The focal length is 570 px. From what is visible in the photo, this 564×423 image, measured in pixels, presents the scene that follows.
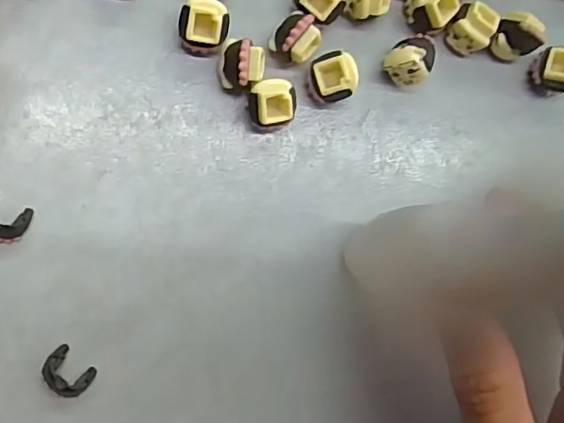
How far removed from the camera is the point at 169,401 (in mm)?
189

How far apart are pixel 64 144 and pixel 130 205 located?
0.03 metres

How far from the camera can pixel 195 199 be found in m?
0.19

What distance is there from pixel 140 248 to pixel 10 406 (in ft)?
0.21

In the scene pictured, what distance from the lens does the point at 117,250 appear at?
0.19m

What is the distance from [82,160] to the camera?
18.6 cm

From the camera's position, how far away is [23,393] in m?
0.18

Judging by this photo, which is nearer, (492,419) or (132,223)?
(492,419)

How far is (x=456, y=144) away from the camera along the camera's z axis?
217 mm

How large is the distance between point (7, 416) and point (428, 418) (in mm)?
136

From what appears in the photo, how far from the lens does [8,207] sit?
17.9 centimetres

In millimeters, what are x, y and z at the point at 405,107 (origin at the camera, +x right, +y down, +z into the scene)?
(45, -38, 214)

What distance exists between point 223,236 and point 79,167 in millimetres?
54

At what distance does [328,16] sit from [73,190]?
4.10 inches

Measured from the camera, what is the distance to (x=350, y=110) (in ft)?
0.69

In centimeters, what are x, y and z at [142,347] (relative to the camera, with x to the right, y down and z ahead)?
(-4.6, 4.5, 18.7)

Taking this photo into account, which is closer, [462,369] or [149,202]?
[462,369]

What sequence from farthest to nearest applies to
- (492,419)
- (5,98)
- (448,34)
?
1. (448,34)
2. (5,98)
3. (492,419)

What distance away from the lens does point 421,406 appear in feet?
0.64

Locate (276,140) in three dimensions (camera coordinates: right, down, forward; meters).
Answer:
(-0.002, -0.025, 0.202)

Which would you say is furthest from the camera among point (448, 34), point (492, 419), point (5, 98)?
point (448, 34)

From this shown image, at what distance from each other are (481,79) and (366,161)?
0.185ft

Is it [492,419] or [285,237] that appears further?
[285,237]
